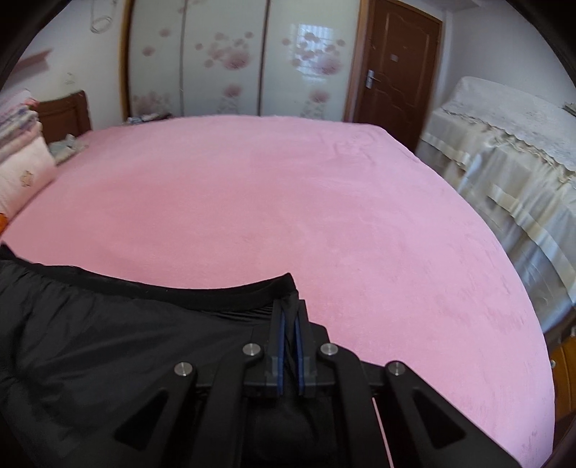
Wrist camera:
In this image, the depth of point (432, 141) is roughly 46 inches.
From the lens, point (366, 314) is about 9 inches away.
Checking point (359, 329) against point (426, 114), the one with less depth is point (359, 329).
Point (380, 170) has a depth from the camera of 21 inches.
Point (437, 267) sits 11 inches from the camera.
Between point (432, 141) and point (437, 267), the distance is 56 inches.
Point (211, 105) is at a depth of 59 inches.
